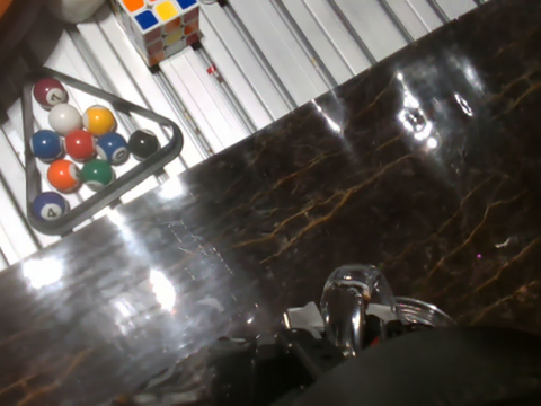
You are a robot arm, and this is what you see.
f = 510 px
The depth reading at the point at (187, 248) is 42.0 cm.
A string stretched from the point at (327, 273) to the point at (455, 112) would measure 19.7 cm.
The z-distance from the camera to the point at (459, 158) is 47.3 cm.
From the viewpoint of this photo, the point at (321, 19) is 49.3 cm away.
